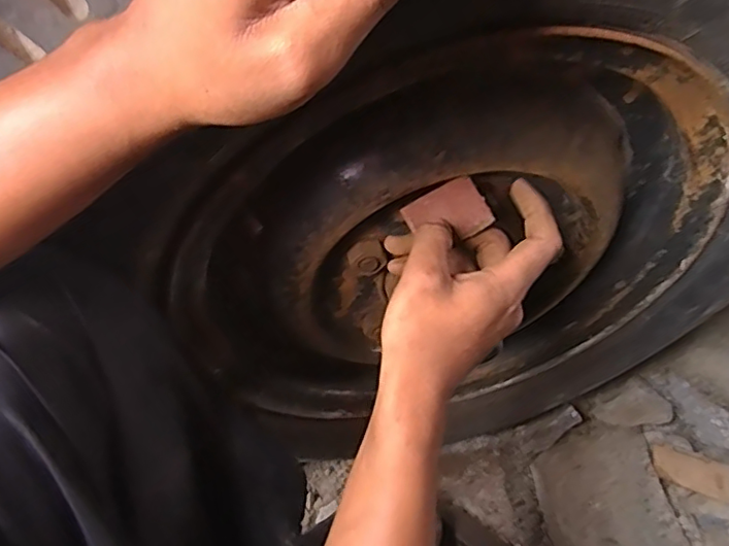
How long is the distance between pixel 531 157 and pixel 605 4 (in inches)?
4.46

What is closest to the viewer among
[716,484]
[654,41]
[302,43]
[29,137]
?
[302,43]

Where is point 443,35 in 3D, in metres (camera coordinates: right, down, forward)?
(0.040, -0.119, 0.292)

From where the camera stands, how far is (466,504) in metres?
0.70

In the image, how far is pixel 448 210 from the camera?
0.39 meters

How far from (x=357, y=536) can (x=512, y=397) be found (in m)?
0.37

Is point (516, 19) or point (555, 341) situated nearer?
point (516, 19)

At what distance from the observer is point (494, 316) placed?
345 millimetres

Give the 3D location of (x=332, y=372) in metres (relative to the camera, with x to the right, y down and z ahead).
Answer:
(-0.033, 0.103, 0.601)

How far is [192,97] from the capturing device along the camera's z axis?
0.653 ft

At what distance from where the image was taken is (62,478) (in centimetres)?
28.1

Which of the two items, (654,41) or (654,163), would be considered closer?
(654,41)

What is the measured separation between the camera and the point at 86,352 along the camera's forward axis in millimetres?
286

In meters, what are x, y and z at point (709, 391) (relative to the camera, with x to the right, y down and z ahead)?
(0.439, 0.151, 0.741)

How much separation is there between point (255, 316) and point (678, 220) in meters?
0.37

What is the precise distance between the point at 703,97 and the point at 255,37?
1.066ft

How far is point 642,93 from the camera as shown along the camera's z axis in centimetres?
41.1

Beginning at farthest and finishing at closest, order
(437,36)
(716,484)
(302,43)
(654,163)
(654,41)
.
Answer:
(716,484), (654,163), (654,41), (437,36), (302,43)

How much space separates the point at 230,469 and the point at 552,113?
0.34 metres

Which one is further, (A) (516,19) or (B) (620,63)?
(B) (620,63)

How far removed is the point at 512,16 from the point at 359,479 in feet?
0.89

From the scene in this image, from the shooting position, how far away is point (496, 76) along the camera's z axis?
35.0 cm

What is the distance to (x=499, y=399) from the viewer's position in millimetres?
670
